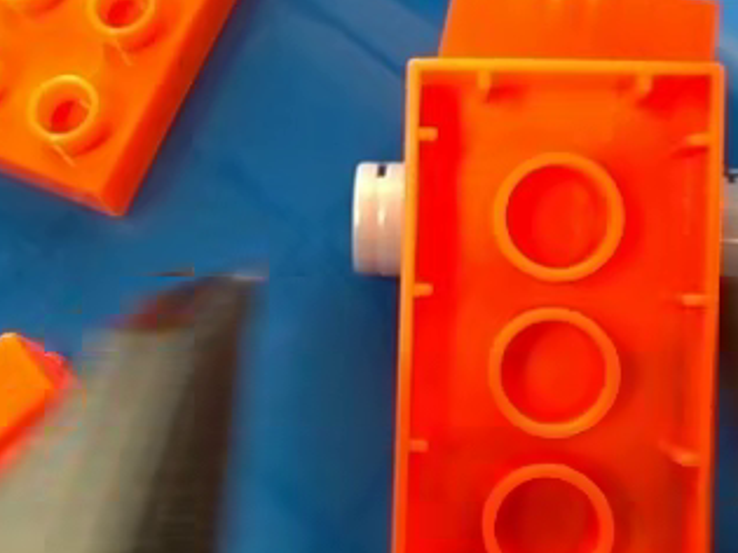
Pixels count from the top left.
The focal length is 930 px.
| the surface at (233, 106) depth from viewpoint | 13.1 centimetres. |
| the upturned orange brick @ (556, 387) depth from viewpoint | 9.5 centimetres. |
| the surface at (570, 244) depth from viewpoint | 9.7 centimetres. |
| the surface at (401, 5) depth from viewpoint | 13.3 centimetres. |
| the surface at (174, 408) depth from viewpoint | 7.0 centimetres. |
